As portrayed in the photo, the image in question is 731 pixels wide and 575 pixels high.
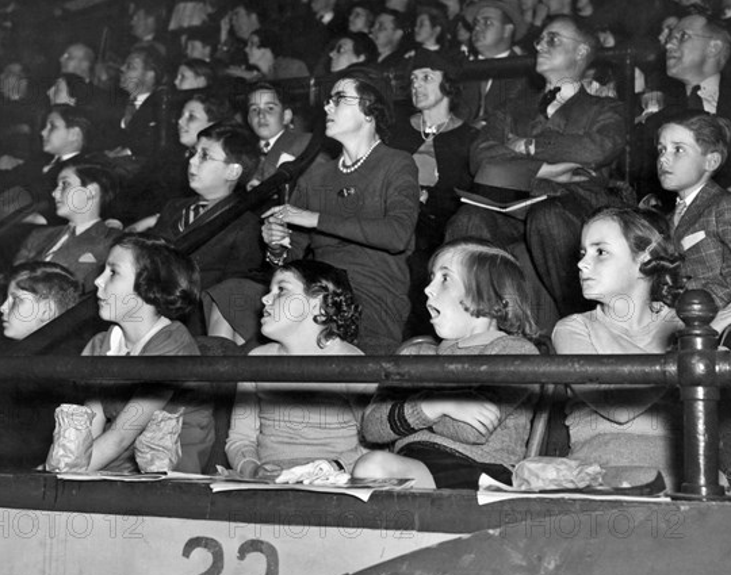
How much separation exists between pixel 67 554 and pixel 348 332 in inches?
43.2

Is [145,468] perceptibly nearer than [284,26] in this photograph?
Yes

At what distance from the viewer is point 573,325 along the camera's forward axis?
3045 millimetres

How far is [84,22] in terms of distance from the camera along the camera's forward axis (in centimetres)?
850

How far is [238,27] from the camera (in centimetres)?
774

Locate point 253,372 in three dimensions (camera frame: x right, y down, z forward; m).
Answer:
(-0.23, 0.18, 2.50)

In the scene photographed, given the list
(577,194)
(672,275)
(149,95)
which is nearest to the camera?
(672,275)

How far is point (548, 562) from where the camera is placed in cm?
213

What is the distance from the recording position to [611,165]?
448 cm

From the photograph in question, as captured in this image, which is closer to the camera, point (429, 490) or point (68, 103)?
point (429, 490)

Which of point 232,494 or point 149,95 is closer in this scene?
point 232,494

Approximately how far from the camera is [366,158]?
4.15 m

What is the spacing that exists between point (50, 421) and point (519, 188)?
5.81ft

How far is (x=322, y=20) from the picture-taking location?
732 cm

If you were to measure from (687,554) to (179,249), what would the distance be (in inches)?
86.6

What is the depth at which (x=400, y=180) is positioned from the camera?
13.1 ft

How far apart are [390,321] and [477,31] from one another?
253 centimetres

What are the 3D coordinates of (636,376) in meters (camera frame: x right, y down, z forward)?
(0.50, 0.17, 2.21)

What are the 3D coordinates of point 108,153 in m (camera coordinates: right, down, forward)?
(-1.32, -0.69, 6.14)

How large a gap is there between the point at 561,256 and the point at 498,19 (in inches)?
97.6

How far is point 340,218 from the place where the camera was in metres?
3.83

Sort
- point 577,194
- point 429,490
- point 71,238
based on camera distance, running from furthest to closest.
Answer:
point 71,238
point 577,194
point 429,490

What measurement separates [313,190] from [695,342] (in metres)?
2.20
